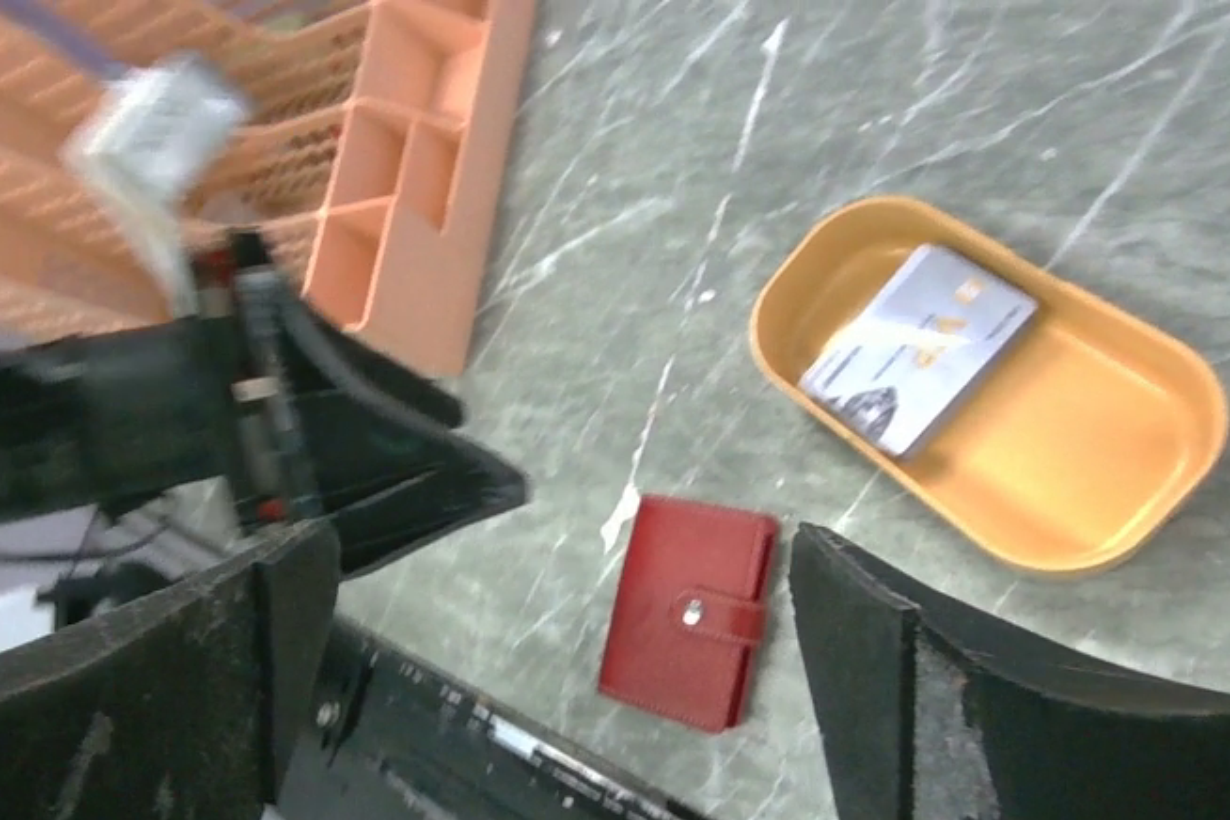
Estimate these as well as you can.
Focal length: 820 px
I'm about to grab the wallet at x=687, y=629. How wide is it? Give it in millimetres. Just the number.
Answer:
77
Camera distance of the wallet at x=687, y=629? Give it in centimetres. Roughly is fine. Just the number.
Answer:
39
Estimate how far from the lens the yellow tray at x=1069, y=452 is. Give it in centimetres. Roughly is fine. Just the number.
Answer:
34
